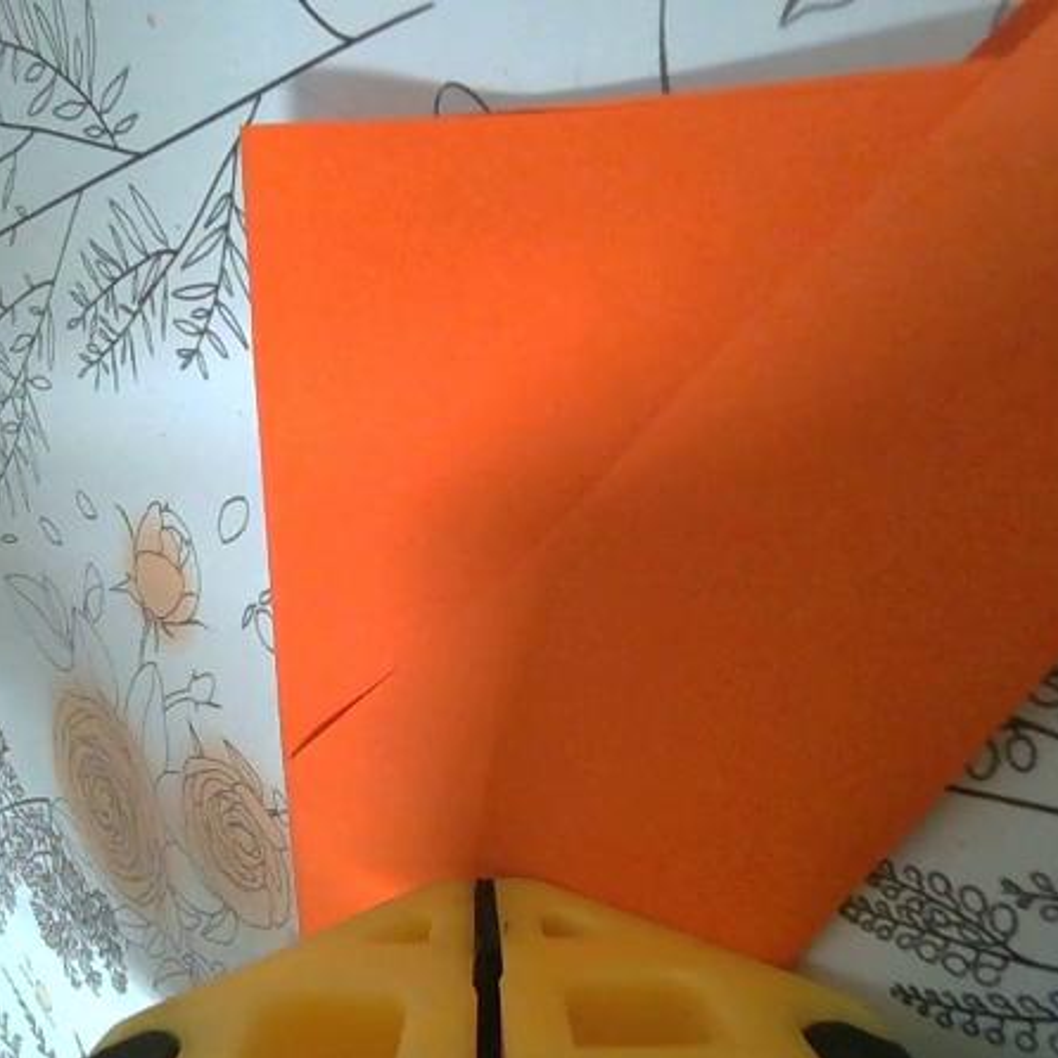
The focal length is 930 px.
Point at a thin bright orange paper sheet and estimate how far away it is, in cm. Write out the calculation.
Pixel: (719, 437)
Edge pixels: (735, 92), (794, 954)
Size in the image = √((794 − 735)² + (954 − 92)²) = 864 px
Actual size ≈ 6.2 cm
Distance from the camera = focal length × actual size / size in the image = 930 × 6.2 / 864 = 6.7 cm
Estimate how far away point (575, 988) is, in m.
0.070
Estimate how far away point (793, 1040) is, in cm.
6.1
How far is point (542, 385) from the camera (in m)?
0.075
